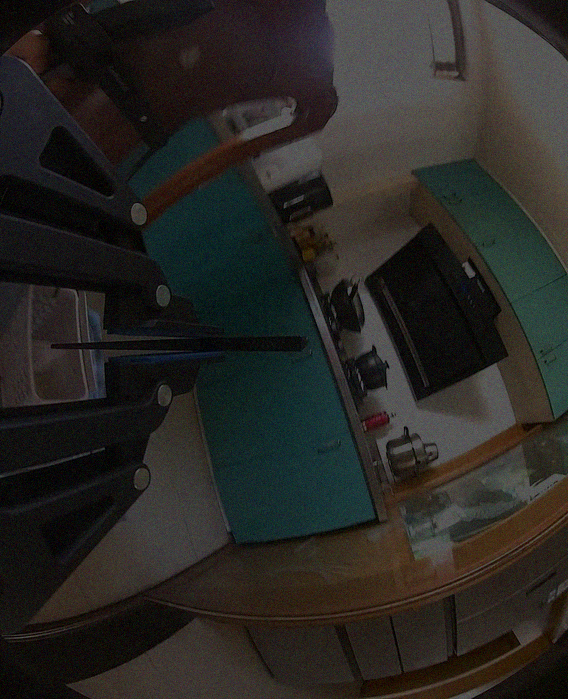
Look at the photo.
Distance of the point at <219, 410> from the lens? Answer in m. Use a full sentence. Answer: From the viewpoint of this photo, the point at <219, 410> is 1.30m away.
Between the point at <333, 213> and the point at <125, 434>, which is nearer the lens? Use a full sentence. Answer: Comparing the point at <125, 434> with the point at <333, 213>, the nearer to the camera is the point at <125, 434>.
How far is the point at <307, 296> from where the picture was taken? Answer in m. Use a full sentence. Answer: The camera sees the point at <307, 296> at a depth of 1.31m.
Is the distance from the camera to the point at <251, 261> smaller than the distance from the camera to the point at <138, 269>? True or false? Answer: False
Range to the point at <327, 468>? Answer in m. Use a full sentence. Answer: The camera is separated from the point at <327, 468> by 1.06m.
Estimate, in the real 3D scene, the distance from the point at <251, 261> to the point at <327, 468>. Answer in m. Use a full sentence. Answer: The segment joining the point at <251, 261> and the point at <327, 468> has a length of 1.00m.
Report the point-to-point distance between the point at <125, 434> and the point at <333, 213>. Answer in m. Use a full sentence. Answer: The straight-line distance between the point at <125, 434> and the point at <333, 213> is 1.90m.
